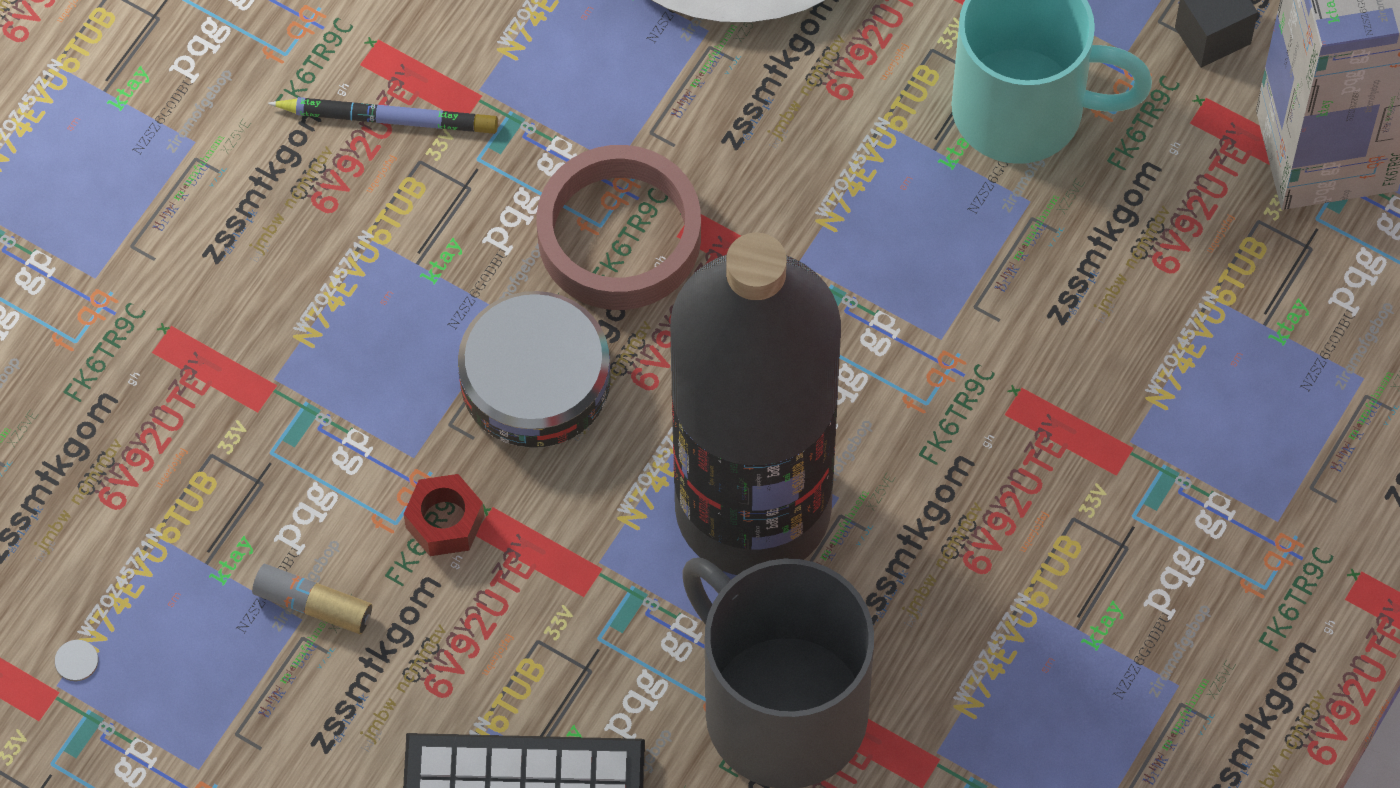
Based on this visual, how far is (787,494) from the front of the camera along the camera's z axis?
8.079ft

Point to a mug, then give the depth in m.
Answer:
(784, 668), 2.532 m

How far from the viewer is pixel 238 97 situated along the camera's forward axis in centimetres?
268.6

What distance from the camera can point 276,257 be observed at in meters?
2.643

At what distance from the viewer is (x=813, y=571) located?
244.6 cm

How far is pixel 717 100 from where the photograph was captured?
268.3 cm

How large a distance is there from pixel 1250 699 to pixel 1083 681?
0.301ft

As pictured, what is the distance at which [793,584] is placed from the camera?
8.095 ft

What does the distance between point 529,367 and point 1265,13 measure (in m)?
0.493

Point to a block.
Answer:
(1215, 27)

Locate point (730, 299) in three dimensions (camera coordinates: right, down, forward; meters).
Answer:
(0.015, -0.047, 2.314)

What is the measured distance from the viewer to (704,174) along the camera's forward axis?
2.663m

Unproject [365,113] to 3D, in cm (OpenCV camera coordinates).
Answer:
(-19.4, -16.3, 267.0)

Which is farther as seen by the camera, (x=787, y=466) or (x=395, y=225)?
(x=395, y=225)

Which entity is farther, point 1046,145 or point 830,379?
point 1046,145

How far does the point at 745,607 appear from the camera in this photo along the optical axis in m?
2.480

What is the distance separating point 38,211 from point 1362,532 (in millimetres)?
778

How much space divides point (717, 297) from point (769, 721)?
241 mm

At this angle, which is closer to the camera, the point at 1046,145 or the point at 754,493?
the point at 754,493
